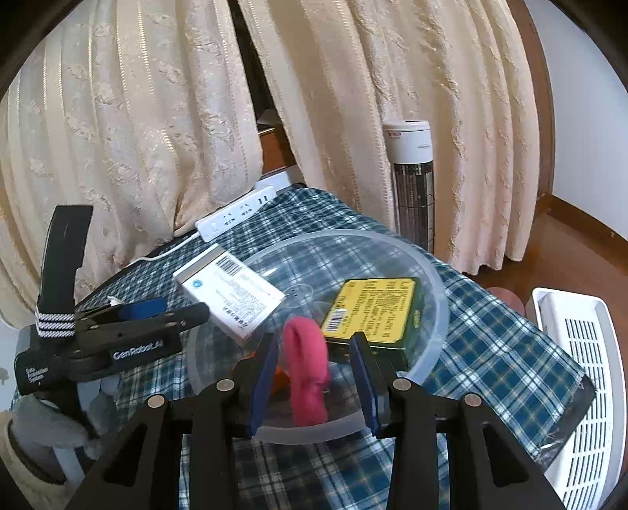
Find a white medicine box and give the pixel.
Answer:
(232, 294)

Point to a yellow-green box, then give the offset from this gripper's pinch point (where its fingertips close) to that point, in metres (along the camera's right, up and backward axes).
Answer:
[373,310], offset (0.039, 0.012, -0.035)

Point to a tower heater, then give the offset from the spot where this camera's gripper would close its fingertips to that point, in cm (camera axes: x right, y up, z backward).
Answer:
[412, 177], offset (23.6, 27.7, -39.3)

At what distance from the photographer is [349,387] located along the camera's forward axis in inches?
6.38

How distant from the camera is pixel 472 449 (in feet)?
0.139

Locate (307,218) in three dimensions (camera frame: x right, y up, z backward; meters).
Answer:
(-0.013, 0.097, -0.404)

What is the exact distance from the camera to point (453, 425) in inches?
2.38

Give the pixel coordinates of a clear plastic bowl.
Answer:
(345,232)

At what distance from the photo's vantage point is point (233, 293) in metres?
0.220

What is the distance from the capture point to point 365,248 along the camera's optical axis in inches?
11.19

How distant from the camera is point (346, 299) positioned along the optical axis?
0.609 ft

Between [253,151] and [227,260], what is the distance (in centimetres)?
29.3

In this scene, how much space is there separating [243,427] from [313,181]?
1.886 feet

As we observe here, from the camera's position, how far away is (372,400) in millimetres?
71

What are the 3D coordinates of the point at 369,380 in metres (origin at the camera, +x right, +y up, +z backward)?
(0.019, -0.038, -0.080)

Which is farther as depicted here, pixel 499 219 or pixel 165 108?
pixel 499 219

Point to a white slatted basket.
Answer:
(596, 353)

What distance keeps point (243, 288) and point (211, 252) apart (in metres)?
0.059

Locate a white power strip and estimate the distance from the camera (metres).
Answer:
(236, 214), 0.472 metres

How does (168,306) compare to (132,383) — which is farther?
(168,306)

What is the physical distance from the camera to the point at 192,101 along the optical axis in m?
0.373

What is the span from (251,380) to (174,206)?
20.65 inches

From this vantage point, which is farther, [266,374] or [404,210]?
[404,210]
